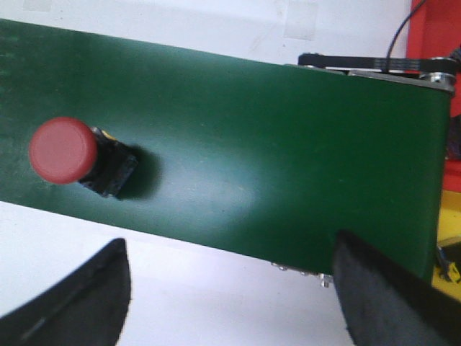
Would you mind estimating how wide the red button seen at (63,148) is?
About 3.6 centimeters, judging by the image.
What's the distance from my viewpoint to the red button seen at (63,148)?
Approximately 19.9 centimeters.
